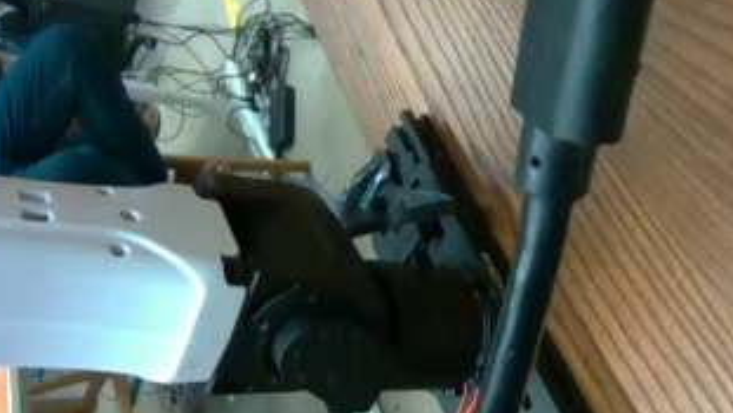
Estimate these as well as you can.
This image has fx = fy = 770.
As seen in the photo, which lies farther from the camera: the point at (142,215) or the point at (213,152)? -> the point at (213,152)
Say which is more distant from the camera: the point at (251,147) or the point at (309,352). -> the point at (251,147)
Between the point at (196,22) and the point at (663,74), which is nearer the lens? -> the point at (663,74)
Measure how far the point at (663,74) and the point at (196,22) are from each other. -> approx. 139.0 inches
Compute the depth of the point at (213,322) in camera coordinates. -> approx. 11.6 inches
